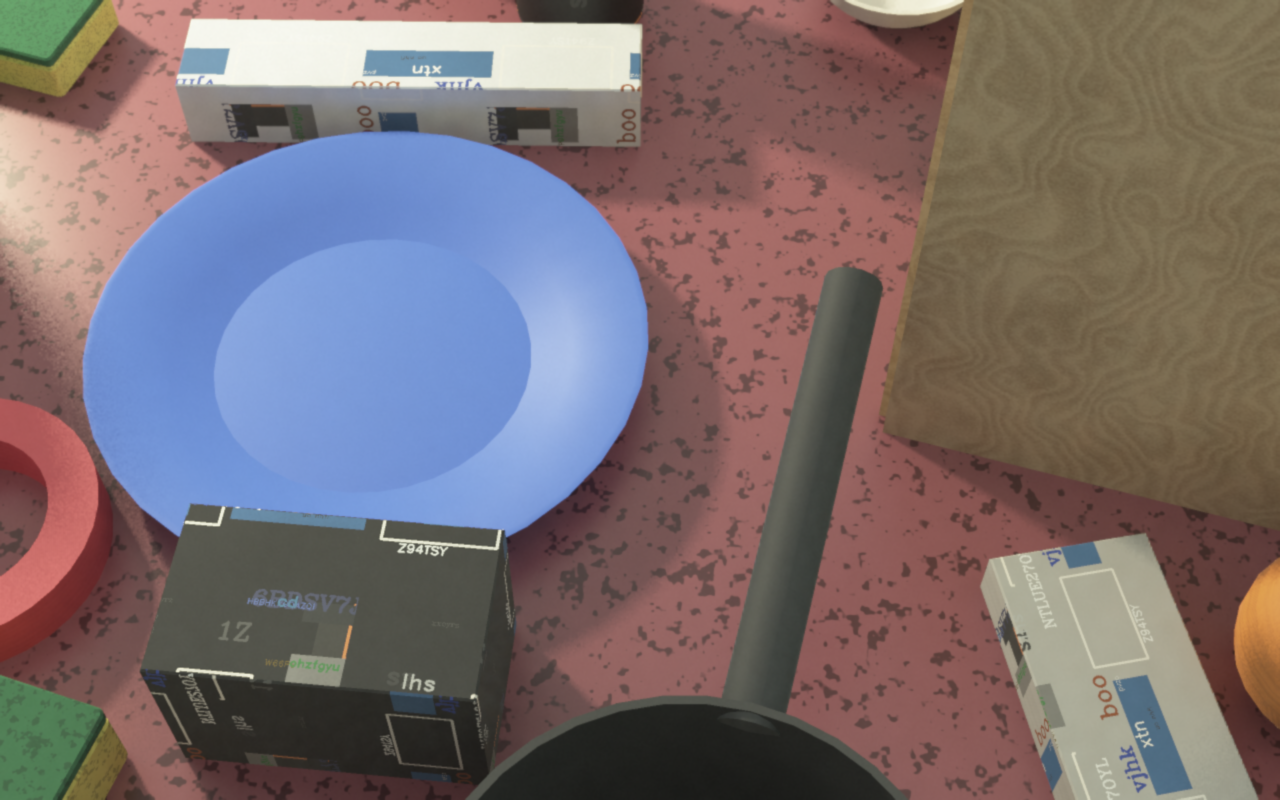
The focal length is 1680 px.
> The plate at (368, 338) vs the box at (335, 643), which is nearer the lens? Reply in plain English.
The box is closer to the camera.
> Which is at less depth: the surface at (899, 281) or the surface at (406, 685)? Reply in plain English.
That would be the surface at (406, 685).
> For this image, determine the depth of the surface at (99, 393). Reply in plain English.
I'd say 27.8 in.
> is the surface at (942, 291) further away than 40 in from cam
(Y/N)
N
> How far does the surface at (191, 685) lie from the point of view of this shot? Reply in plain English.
Looks like 22.8 in.
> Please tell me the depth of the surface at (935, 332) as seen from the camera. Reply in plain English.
25.9 in from the camera.
